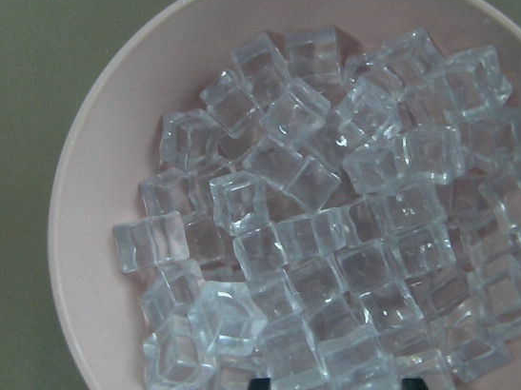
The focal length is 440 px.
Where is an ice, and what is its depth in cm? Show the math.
Pixel: (150, 242)
Edges: (145, 217), (156, 265)
Span in the image = √((156 − 145)² + (265 − 217)²) = 49 px
Real span ≈ 2.1 cm
Distance from the camera = focal length × real span ÷ span in the image = 440 × 2.1 ÷ 49 = 18.9 cm
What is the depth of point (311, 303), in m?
0.204
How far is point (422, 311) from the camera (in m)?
0.202
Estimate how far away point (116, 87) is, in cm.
17.3
